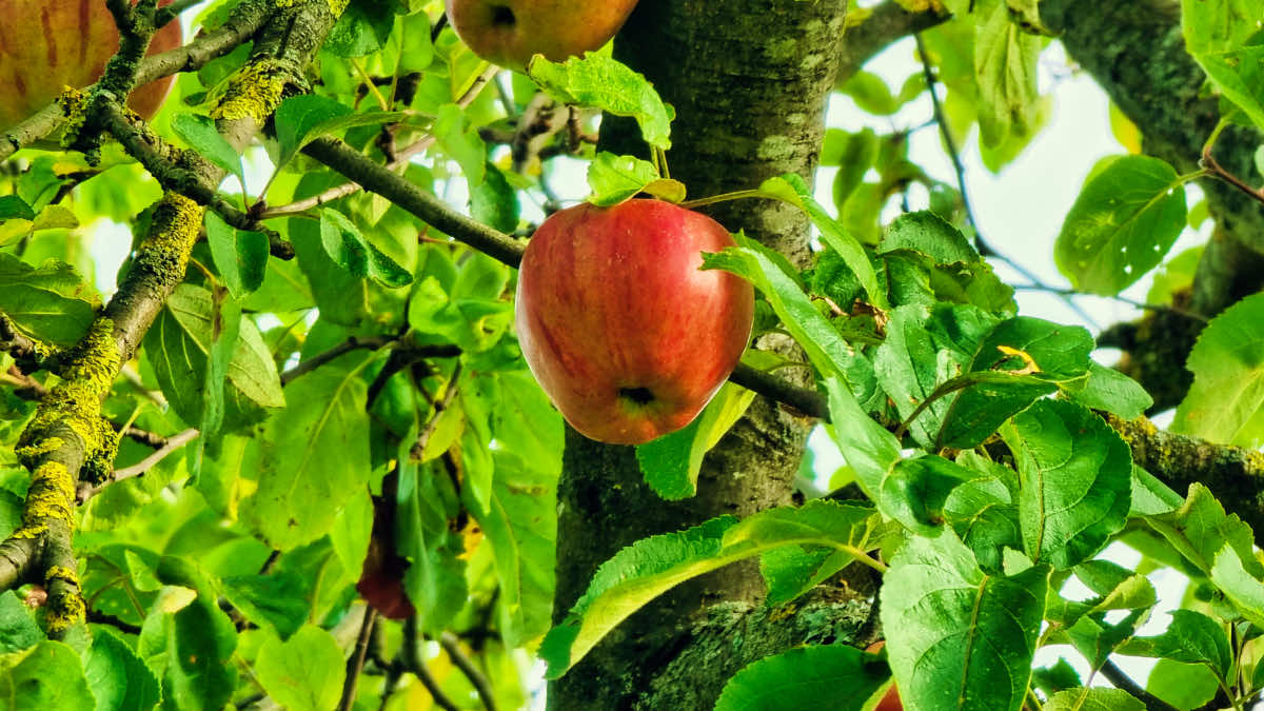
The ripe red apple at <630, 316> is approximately 0.069 m in width.
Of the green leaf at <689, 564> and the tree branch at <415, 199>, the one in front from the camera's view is the green leaf.
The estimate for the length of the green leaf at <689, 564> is 0.093 m.
